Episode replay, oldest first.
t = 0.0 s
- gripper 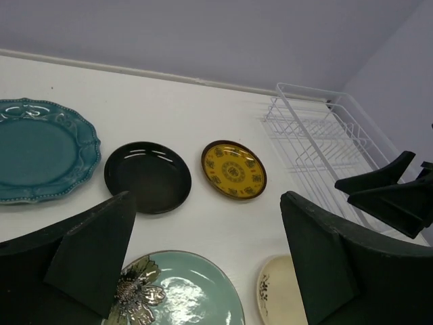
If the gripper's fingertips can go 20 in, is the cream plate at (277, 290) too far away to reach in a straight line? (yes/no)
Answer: No.
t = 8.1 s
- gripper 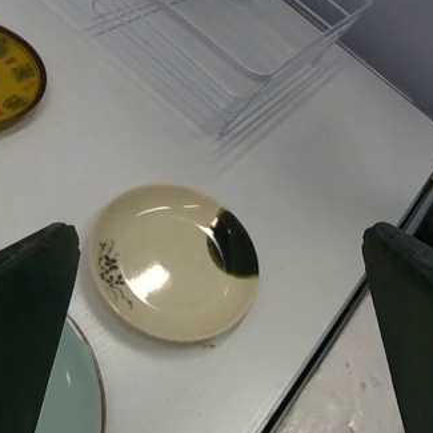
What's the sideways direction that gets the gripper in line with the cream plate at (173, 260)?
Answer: Left.
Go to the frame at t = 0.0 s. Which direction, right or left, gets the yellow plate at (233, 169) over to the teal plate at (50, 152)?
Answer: Left.
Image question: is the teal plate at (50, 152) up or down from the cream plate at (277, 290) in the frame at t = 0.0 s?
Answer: Up.
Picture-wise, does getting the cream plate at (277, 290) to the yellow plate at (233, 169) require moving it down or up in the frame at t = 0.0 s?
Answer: Up.
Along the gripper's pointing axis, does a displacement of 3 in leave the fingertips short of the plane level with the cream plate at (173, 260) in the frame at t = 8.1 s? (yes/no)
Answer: Yes.
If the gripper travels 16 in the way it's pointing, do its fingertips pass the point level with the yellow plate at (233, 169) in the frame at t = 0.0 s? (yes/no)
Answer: Yes.
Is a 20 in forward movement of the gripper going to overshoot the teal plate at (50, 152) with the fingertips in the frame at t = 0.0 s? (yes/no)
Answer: Yes.
